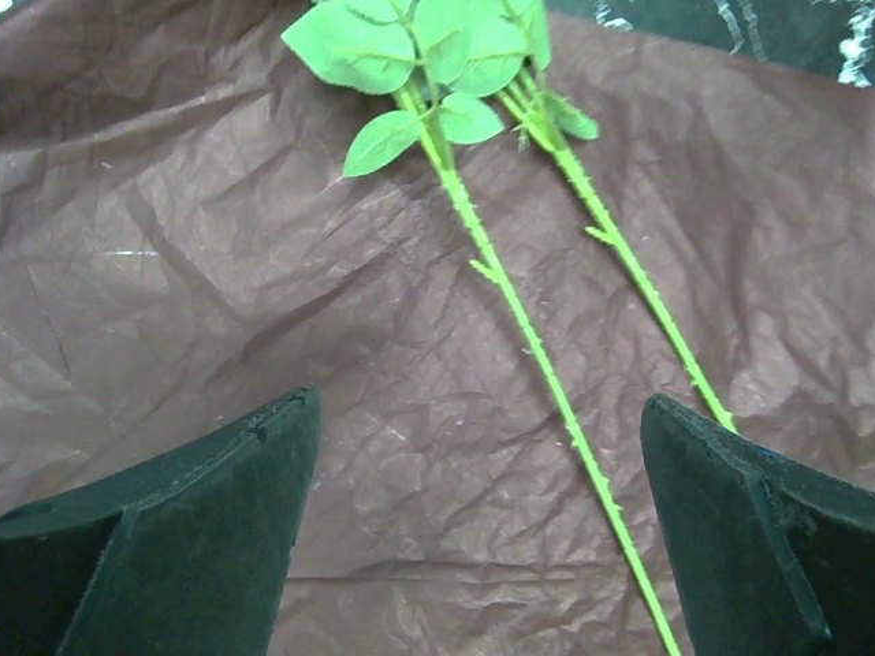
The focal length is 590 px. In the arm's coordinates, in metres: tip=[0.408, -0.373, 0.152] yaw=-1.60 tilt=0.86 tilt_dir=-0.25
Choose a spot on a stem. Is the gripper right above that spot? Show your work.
Stem: at (491, 269)
Spot straight below the gripper: (411, 359)
Gap right in the picture ≈ 0.031 m
Gap up in the picture ≈ 0.040 m
Picture right, in the arm's axes = (cos(yaw), sin(yaw)) = (cos(-1.60), sin(-1.60)) = (-0.029, -1.000)
Picture up, in the arm's axes = (-sin(yaw), cos(yaw)) = (1.000, -0.029)
Move = gap right × picture right + gap up × picture up = 0.031 × (-0.029, -1.000) + 0.040 × (1.000, -0.029) = (0.039, -0.032) m
Goal = tip + move = (0.408, -0.373) + (0.039, -0.032) = (0.447, -0.405) m
Length of the move = √(0.039² + (-0.032)²) = 0.050 m
Lined up (within 0.02 m)? 0.050 ≥ 0.02, so no
